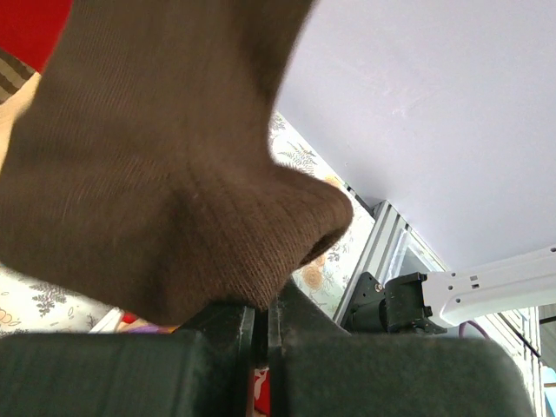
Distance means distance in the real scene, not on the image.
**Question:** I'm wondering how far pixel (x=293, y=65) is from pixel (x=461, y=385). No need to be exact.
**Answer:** 30 in

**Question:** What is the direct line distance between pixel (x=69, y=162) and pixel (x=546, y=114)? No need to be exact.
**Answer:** 28 in

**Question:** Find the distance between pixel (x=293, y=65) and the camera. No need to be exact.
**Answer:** 29 in

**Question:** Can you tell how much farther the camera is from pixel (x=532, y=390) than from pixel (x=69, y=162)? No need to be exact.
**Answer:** 28 in

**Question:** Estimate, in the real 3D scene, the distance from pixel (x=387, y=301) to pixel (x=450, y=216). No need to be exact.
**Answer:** 14 in

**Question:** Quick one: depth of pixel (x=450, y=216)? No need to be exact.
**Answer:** 31 in

